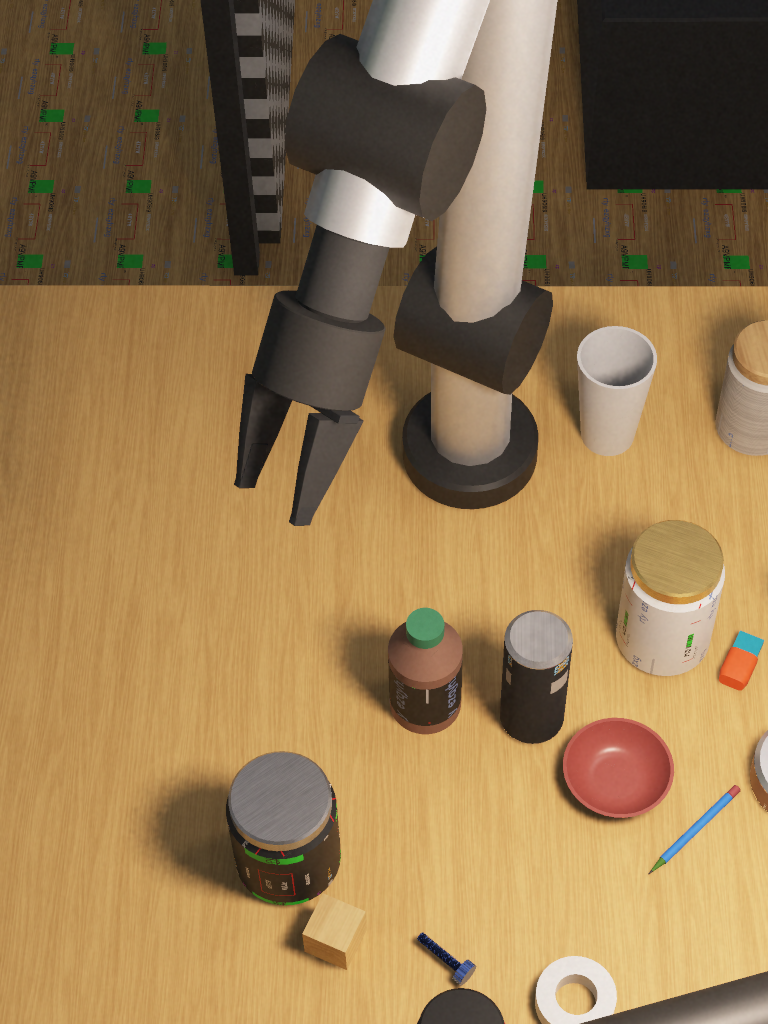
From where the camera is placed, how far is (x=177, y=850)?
1.619 m

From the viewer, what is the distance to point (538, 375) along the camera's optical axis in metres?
1.877

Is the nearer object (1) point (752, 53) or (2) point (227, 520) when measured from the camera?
(2) point (227, 520)

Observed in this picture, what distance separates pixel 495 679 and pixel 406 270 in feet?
5.102

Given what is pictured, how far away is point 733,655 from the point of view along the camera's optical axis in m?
1.688

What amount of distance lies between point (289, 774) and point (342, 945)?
0.447ft

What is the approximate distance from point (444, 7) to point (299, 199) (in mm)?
1997

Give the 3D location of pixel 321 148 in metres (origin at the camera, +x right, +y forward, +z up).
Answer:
(-0.040, 1.303, 0.234)

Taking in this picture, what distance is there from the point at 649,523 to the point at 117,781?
1.689 ft

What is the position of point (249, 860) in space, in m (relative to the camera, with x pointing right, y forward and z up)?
(-0.102, 1.533, -0.264)

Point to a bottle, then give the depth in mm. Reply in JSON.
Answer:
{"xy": [425, 673], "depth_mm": 1595}

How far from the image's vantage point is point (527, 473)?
5.876 ft

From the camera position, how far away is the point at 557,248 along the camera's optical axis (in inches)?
125.36

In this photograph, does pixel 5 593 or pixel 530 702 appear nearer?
pixel 530 702

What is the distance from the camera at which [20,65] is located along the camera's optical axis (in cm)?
343.3

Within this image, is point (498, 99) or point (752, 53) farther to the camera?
point (752, 53)

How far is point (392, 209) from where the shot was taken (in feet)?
4.308

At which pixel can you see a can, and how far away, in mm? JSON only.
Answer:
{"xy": [535, 676], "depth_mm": 1567}

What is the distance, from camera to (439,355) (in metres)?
1.646
